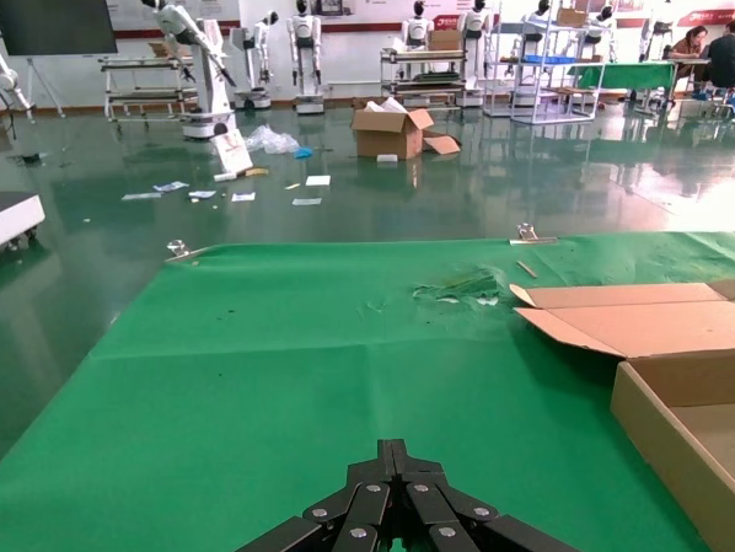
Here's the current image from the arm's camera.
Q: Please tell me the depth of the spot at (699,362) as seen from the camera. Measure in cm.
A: ~39.0 cm
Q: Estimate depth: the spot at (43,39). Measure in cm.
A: ~425.5 cm
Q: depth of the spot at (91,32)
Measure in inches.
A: ~175.0 in
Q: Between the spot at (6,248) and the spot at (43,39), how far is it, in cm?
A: ~272.0 cm
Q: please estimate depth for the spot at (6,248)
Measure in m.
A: ~2.580 m
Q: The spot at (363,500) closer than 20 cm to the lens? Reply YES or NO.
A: YES
